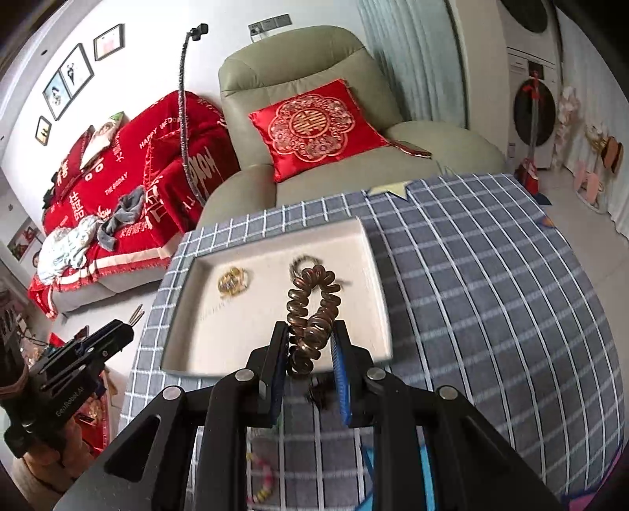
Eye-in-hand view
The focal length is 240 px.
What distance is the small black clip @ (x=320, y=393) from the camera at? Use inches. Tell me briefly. Looks like 8.8 inches.
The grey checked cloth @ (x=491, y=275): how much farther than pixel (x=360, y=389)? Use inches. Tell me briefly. 6.9 inches more distance.
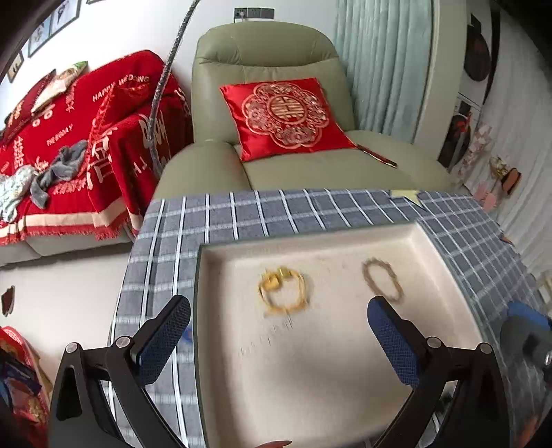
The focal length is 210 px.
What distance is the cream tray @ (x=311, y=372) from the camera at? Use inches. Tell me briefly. Looks like 6.2 inches.
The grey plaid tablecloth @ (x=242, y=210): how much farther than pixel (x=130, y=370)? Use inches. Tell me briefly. 10.3 inches more distance.
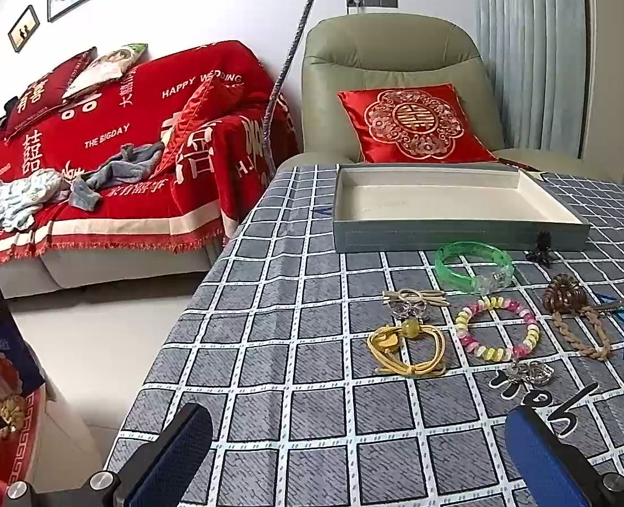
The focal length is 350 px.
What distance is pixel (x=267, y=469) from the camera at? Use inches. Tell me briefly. Looks like 6.4 inches.
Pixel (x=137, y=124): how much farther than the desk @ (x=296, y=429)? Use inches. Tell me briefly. 51.0 inches more distance.
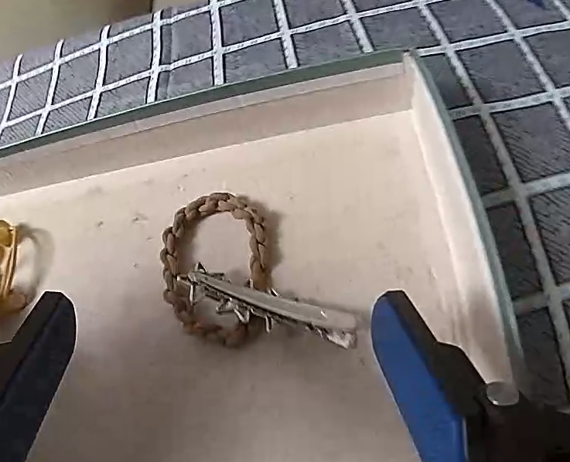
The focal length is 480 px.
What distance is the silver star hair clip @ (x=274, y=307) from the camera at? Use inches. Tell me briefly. Looks like 6.4 inches.
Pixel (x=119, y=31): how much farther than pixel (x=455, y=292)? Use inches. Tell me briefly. 4.7 inches more distance.
